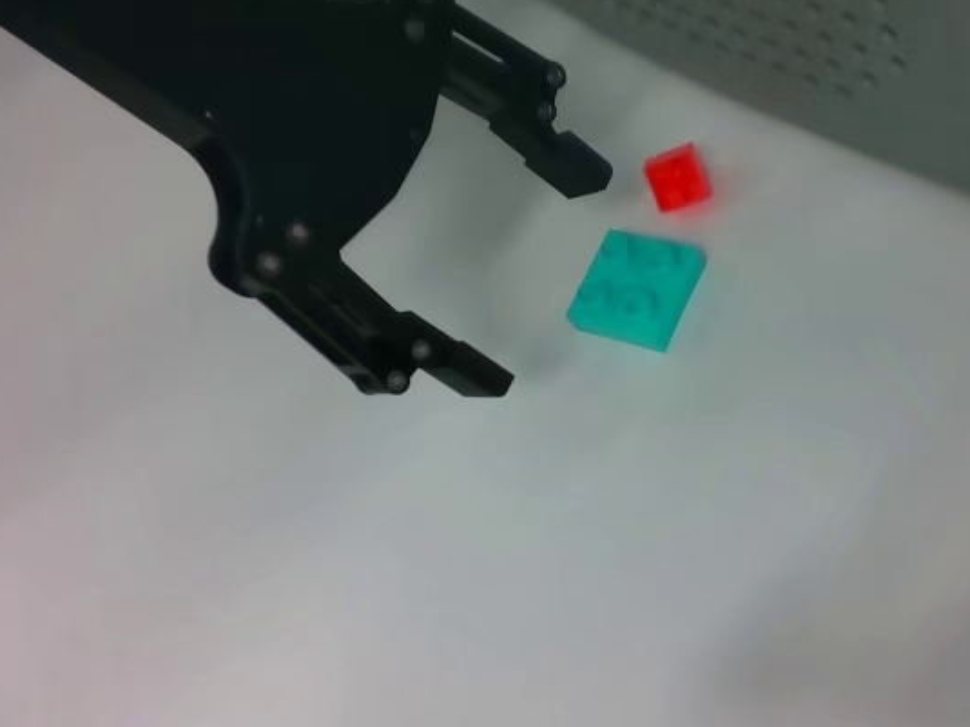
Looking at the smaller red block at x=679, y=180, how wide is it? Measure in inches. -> 0.7 inches
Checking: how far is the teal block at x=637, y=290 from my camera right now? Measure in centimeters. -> 31.5 centimeters
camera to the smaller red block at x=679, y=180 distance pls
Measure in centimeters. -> 32.8 centimeters
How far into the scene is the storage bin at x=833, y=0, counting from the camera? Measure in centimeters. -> 24.7 centimeters
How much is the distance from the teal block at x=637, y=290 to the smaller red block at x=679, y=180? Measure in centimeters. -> 3.8 centimeters
